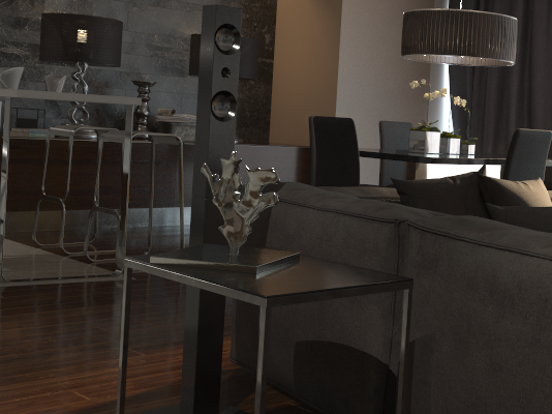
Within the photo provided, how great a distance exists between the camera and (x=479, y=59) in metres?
6.00

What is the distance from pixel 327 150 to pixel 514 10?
3.88 meters

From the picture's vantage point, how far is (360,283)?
7.18ft

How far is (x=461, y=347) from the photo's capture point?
88.2 inches

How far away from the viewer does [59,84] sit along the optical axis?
18.3 feet

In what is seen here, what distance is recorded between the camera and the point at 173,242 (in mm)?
6806

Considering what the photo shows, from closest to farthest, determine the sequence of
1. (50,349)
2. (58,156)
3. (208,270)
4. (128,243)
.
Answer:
(208,270) < (50,349) < (128,243) < (58,156)

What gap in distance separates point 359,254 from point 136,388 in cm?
101

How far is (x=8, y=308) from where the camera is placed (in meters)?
4.49

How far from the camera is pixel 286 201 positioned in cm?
317

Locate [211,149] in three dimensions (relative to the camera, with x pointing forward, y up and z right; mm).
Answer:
(2828, 174, -190)

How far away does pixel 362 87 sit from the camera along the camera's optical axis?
8523 millimetres

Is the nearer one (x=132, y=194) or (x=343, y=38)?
(x=132, y=194)

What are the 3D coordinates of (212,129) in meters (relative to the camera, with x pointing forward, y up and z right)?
(2.82, 0.23, -0.19)

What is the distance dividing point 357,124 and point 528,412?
6628 mm

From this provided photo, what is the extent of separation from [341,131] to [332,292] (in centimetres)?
346

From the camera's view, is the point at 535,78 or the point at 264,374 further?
the point at 535,78

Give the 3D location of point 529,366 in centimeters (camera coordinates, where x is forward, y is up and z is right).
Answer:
(202, -36, 57)

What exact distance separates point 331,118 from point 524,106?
12.4 feet

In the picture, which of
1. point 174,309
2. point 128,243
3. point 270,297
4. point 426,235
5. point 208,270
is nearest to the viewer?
point 270,297

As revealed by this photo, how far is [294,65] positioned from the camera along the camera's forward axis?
879cm

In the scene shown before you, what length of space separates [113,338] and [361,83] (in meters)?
5.05

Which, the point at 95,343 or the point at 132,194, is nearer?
the point at 95,343
